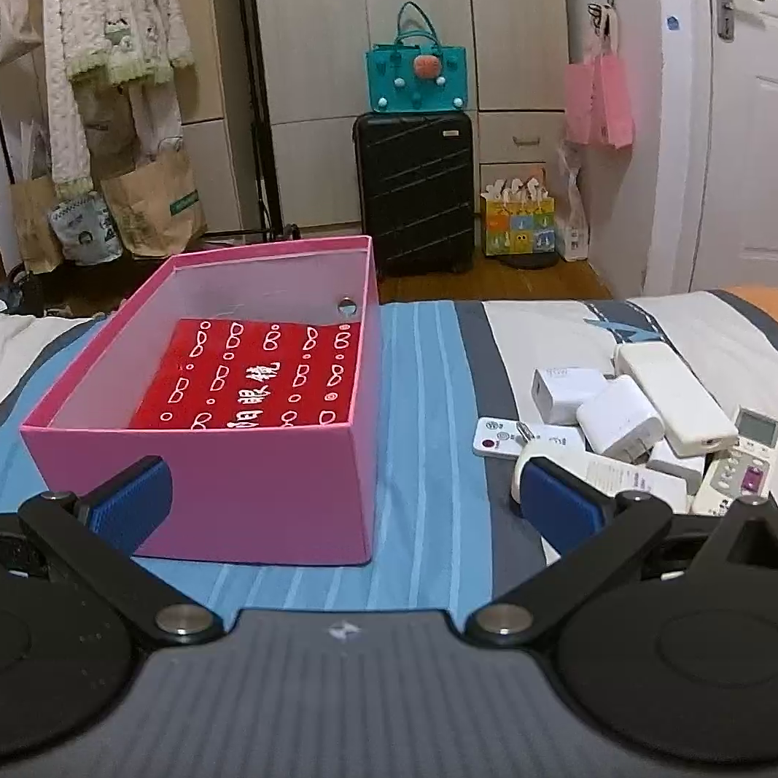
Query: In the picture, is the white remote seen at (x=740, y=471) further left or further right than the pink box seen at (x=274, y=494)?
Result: Right.
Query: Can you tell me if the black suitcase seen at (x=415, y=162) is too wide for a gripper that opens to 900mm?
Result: No.
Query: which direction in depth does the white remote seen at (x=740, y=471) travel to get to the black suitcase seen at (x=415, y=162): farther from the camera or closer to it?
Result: Farther.
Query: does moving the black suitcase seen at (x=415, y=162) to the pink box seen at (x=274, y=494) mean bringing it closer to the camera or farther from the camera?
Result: Closer.
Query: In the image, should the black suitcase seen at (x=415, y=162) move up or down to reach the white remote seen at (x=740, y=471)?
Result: Down.
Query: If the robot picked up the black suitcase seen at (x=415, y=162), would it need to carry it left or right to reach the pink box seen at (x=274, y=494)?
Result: Left.
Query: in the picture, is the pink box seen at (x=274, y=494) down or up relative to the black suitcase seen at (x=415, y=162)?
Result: Down.
